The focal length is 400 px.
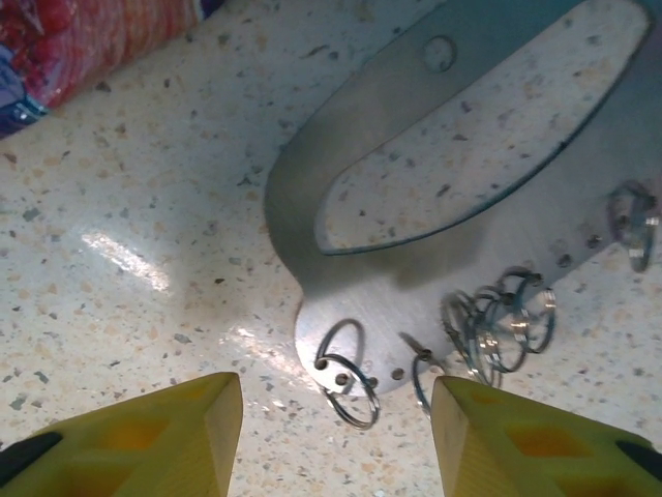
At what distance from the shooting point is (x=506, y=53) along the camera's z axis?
0.330 feet

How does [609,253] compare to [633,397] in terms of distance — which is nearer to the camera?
[609,253]

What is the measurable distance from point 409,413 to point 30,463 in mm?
103

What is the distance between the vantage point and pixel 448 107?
0.103 m

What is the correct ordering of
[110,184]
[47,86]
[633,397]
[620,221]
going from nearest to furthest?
[47,86], [110,184], [620,221], [633,397]

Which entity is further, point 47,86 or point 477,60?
point 477,60

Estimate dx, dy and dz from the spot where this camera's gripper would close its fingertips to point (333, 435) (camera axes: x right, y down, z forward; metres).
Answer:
(0.000, 0.026, 0.036)

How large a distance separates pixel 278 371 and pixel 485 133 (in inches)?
3.47

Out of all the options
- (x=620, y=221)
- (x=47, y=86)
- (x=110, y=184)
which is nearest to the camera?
(x=47, y=86)

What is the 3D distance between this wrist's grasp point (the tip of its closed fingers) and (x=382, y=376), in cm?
3.5

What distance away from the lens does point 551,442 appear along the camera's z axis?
69 millimetres

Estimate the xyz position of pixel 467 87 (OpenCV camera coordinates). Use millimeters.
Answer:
(35, -41, 102)

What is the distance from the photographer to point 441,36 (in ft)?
0.318

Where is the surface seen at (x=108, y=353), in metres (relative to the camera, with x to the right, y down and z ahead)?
(-0.060, 0.029, 0.108)

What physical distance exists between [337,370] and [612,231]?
0.094m

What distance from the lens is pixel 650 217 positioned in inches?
4.82

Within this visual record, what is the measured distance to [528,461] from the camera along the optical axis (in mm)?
59

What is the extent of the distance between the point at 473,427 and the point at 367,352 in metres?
0.055

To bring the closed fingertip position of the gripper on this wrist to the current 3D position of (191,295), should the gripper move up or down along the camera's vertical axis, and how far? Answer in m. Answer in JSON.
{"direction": "up", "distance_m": 0.022}

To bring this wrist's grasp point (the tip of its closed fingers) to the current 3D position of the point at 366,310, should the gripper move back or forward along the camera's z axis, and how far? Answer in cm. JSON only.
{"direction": "forward", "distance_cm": 2.4}

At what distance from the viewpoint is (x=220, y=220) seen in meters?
0.102

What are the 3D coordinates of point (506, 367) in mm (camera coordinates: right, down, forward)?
(58, 39, 131)

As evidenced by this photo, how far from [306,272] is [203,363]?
4.0 cm

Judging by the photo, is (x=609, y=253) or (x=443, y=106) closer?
(x=443, y=106)

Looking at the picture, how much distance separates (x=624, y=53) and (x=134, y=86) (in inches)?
4.87

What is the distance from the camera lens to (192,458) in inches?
2.59

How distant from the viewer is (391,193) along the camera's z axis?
4.22 inches
